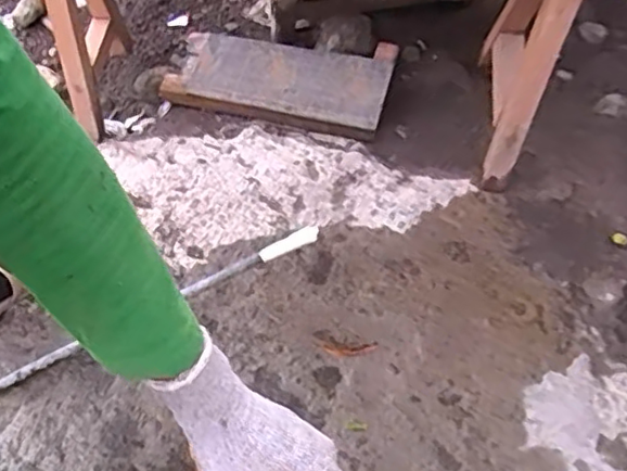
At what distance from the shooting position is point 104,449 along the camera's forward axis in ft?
3.264

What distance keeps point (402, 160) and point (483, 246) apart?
0.240 m

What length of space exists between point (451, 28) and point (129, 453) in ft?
3.548

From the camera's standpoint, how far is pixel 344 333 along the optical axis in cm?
111.9

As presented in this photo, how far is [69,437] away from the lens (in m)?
1.000

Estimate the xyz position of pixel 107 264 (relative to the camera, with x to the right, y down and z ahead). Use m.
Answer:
(-0.113, 0.016, 0.339)

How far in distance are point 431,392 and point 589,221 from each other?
0.445 m

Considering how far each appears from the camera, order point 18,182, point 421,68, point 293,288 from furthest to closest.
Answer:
point 421,68, point 293,288, point 18,182

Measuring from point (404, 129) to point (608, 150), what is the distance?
37.3 centimetres

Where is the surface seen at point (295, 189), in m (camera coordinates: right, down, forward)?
(-0.043, -0.085, 1.253)

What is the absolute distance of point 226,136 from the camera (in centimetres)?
133.0

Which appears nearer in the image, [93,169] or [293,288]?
[93,169]

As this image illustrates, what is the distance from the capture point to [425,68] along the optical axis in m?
1.457

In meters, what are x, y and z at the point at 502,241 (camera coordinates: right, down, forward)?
(0.316, 0.015, 1.244)

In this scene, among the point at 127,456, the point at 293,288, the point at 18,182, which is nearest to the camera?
the point at 18,182

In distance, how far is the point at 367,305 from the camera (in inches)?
45.22

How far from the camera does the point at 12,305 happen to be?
3.623 ft

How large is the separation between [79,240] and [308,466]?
20.2 centimetres

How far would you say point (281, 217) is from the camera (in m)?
1.225

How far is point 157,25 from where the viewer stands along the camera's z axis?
5.064 feet

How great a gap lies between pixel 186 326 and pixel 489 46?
3.758 feet

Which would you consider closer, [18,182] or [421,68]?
[18,182]

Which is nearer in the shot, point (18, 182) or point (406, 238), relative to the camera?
point (18, 182)
